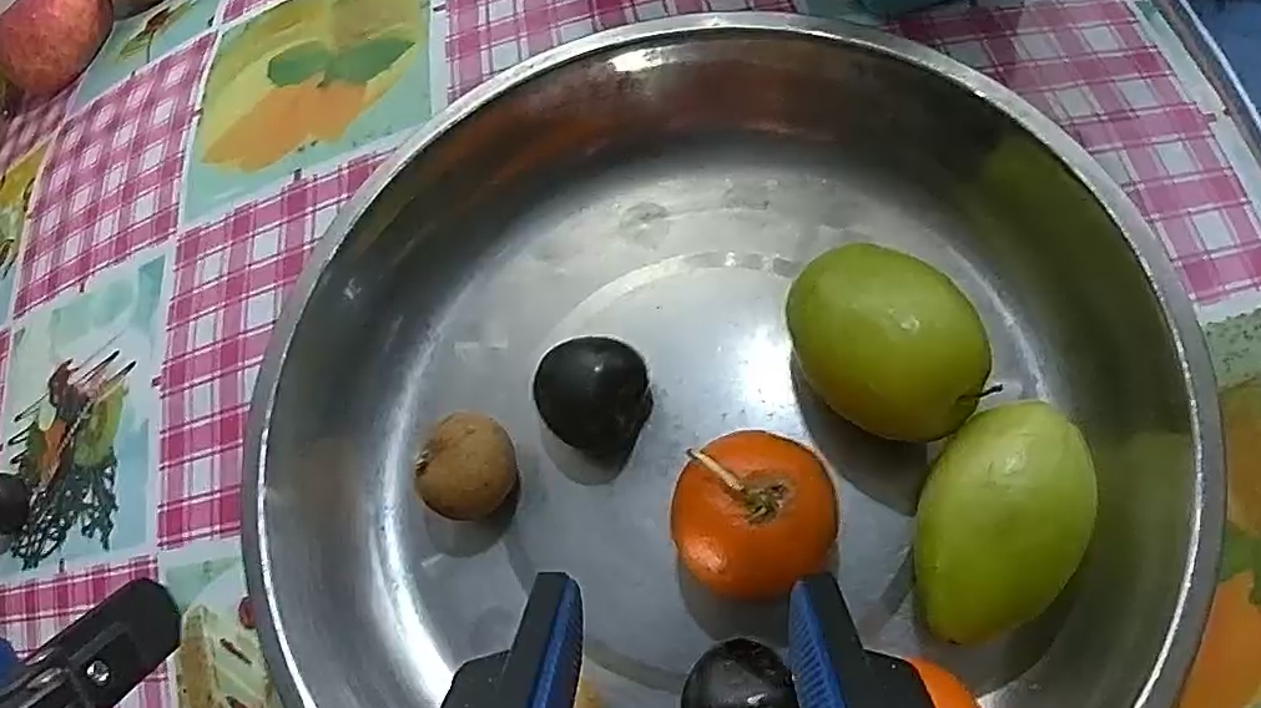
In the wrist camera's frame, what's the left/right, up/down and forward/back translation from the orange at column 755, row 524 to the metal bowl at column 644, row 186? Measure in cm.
2.5 left, 8.6 up, 6.2 forward
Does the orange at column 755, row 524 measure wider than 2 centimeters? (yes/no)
yes
